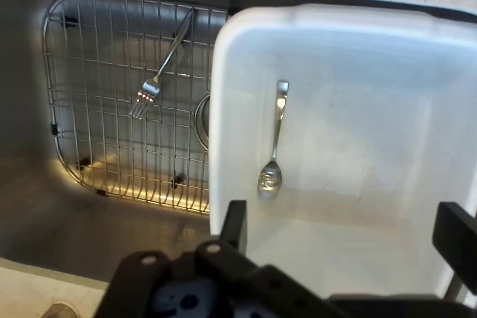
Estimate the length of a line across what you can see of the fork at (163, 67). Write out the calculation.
True size ~ 19.4 cm
Opposite edges: (133, 117), (189, 26)
Size in the image = sqrt((189 - 133)**2 + (117 - 26)**2) = 107 px
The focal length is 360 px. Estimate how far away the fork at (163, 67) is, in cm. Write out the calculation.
Distance = focal length * true size / size in the image = 360 * 19.4 / 107 = 65.3 cm
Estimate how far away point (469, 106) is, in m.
0.406
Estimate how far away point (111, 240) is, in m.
0.622
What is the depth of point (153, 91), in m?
0.633
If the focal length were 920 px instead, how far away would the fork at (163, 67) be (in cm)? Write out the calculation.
Distance = focal length * true size / size in the image = 920 * 19.4 / 107 = 166.8 cm
